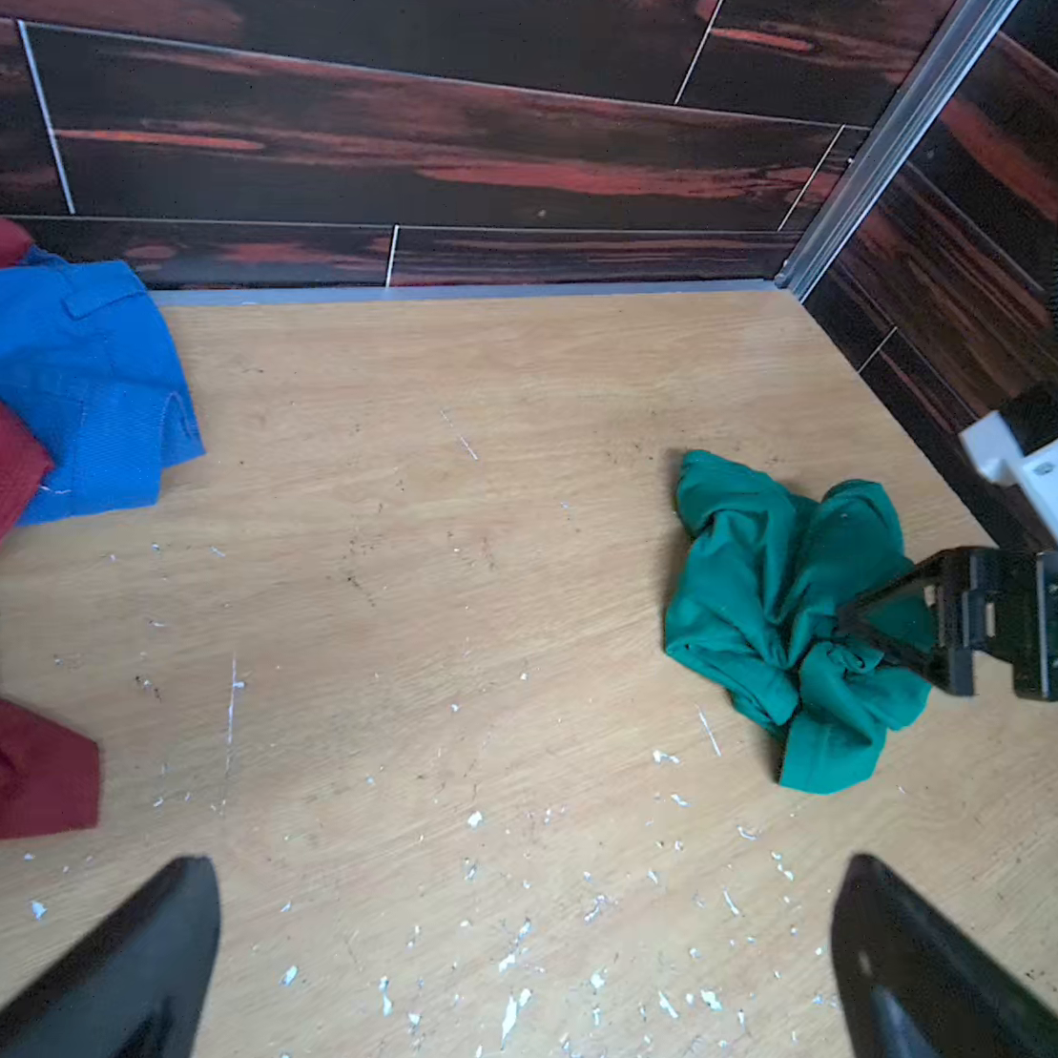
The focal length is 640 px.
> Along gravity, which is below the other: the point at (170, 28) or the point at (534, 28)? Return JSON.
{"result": "point at (170, 28)"}
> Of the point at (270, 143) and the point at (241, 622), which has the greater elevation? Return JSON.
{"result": "point at (270, 143)"}
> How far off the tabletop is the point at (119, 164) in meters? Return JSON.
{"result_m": 0.09}
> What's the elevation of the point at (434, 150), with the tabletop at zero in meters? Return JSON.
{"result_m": 0.11}
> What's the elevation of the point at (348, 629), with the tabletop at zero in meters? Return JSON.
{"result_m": 0.00}
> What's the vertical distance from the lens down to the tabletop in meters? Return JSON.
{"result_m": 0.34}
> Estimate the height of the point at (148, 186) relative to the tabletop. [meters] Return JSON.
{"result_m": 0.07}
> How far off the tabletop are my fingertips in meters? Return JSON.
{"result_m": 0.24}
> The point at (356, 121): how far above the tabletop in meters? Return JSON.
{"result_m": 0.13}
